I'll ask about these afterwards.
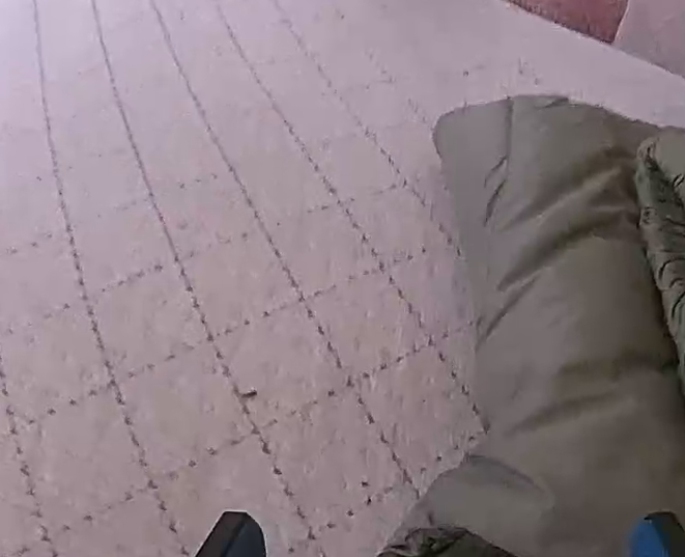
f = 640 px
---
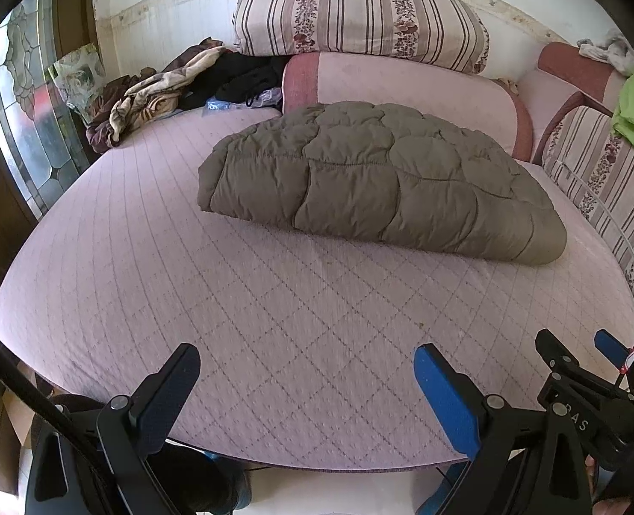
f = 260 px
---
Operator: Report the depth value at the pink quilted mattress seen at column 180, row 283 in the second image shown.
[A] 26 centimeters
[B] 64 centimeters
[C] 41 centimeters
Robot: A
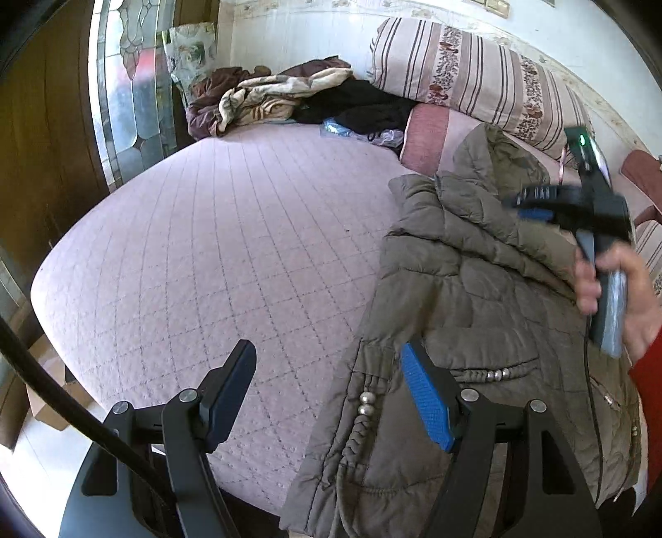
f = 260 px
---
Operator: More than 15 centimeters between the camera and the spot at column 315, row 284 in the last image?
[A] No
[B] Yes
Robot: B
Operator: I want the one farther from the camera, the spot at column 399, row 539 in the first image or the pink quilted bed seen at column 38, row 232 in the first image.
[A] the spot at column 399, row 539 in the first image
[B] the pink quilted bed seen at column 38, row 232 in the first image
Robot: B
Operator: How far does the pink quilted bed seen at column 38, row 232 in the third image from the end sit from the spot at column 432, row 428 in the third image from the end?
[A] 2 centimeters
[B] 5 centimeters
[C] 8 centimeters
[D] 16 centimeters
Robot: D
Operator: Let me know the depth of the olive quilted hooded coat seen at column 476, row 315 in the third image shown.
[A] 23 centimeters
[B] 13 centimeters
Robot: A
